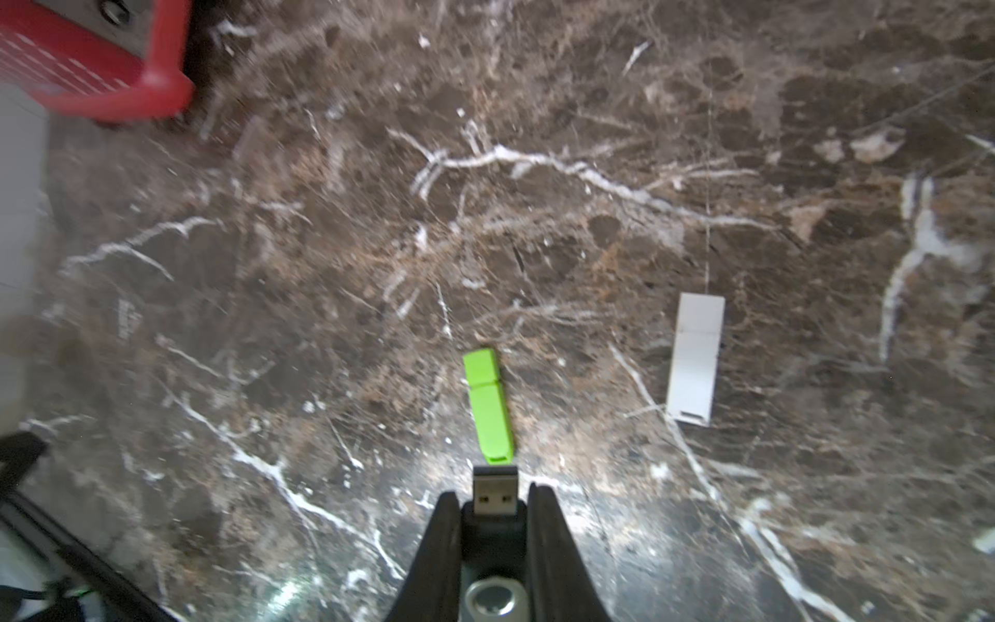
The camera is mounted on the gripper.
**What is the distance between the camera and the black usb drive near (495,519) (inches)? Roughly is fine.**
around 3 inches

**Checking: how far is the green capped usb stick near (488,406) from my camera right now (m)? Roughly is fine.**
around 0.20 metres

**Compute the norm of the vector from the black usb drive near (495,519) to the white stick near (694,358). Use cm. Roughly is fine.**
around 12 centimetres

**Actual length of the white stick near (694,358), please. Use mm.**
around 57 millimetres

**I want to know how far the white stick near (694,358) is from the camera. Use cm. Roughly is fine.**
around 16 centimetres

